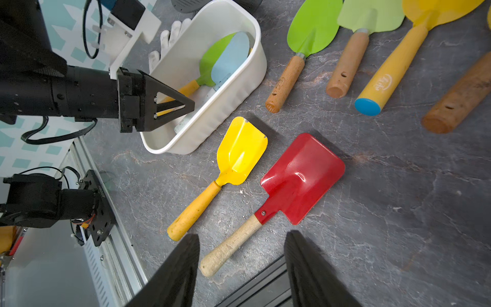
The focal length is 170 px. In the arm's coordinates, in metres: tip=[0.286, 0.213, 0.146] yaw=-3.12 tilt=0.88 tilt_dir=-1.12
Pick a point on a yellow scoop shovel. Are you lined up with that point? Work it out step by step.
Yellow scoop shovel: pixel (239, 154)
Spot straight below the gripper: (292, 226)
Offset right in the image ≈ -0.070 m
Offset up in the image ≈ 0.093 m
Image right, in the arm's axes = (cos(yaw), sin(yaw)) = (cos(-3.12), sin(-3.12)) = (-1.000, -0.022)
Image up, in the arm's axes = (-sin(yaw), cos(yaw)) = (0.022, -1.000)
Move = offset right * image right + offset up * image up = -0.070 * (-1.000, -0.022) + 0.093 * (0.022, -1.000) = (0.072, -0.091) m
Target = tip + move = (0.286, 0.213) + (0.072, -0.091) = (0.358, 0.122) m
Length of the move = sqrt(0.072^2 + (-0.091)^2) = 0.116 m
Lined up (within 0.02 m)? 0.116 >= 0.02, so no
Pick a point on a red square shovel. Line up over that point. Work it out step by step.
Red square shovel: pixel (300, 177)
Spot straight below the gripper: (292, 226)
Offset right in the image ≈ 0.015 m
Offset up in the image ≈ 0.054 m
Image right, in the arm's axes = (cos(yaw), sin(yaw)) = (cos(-3.12), sin(-3.12)) = (-1.000, -0.022)
Image up, in the arm's axes = (-sin(yaw), cos(yaw)) = (0.022, -1.000)
Move = offset right * image right + offset up * image up = 0.015 * (-1.000, -0.022) + 0.054 * (0.022, -1.000) = (-0.014, -0.054) m
Target = tip + move = (0.286, 0.213) + (-0.014, -0.054) = (0.272, 0.159) m
Length of the move = sqrt((-0.014)^2 + (-0.054)^2) = 0.056 m
Lined up before the move (within 0.02 m)? 0.056 >= 0.02, so no
